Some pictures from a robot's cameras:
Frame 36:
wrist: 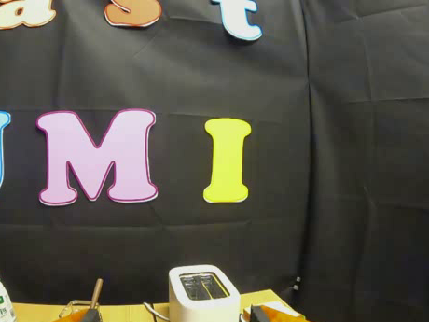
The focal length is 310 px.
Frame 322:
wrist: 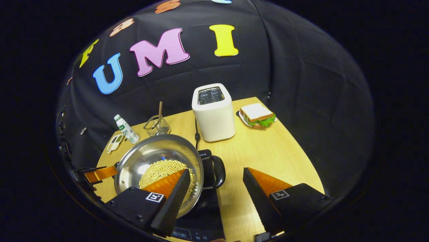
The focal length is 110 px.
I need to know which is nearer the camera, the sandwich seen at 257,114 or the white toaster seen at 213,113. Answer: the white toaster
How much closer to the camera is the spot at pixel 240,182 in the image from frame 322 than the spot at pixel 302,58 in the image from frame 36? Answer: 0.907m
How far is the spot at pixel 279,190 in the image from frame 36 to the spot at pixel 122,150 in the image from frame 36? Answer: 0.576m
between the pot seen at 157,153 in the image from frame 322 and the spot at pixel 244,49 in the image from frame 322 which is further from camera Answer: the spot at pixel 244,49 in the image from frame 322
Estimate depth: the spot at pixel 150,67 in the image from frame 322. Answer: 0.503m
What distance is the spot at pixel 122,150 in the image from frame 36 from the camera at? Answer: 0.885m
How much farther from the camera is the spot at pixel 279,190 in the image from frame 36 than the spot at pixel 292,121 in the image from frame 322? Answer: 0.411m
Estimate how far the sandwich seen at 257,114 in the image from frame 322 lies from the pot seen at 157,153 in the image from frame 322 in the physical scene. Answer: 0.363m
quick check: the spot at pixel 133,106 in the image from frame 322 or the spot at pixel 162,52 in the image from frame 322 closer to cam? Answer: the spot at pixel 162,52 in the image from frame 322
